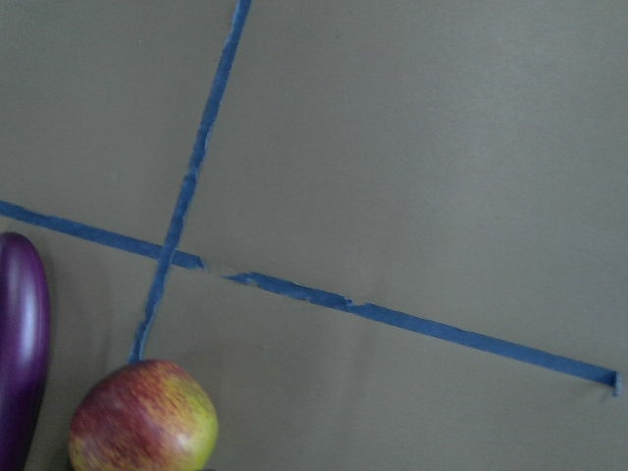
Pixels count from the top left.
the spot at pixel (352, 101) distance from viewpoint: 12.9 inches.
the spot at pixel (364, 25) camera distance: 13.3 inches.
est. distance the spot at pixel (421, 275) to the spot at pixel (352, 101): 5.2 inches.
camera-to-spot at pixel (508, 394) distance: 11.6 inches.
